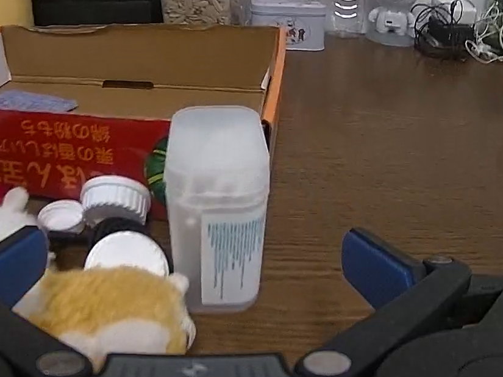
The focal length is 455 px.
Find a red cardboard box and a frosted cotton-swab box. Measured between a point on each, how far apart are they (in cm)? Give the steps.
Red cardboard box: pixel (72, 146), depth ≈ 26.0 cm
Frosted cotton-swab box: pixel (218, 206), depth ≈ 17.9 cm
Gap across the image ≈ 8.4 cm
Depth gap = 26.0 - 17.9 = 8.1 cm
Distance = sqrt(gap across the image^2 + depth gap^2) = sqrt(8.4^2 + 8.1^2) = 11.7 cm
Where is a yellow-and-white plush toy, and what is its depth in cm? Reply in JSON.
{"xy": [112, 304], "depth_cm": 14.9}
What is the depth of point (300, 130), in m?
0.386
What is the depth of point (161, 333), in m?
0.144
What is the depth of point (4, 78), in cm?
50.4
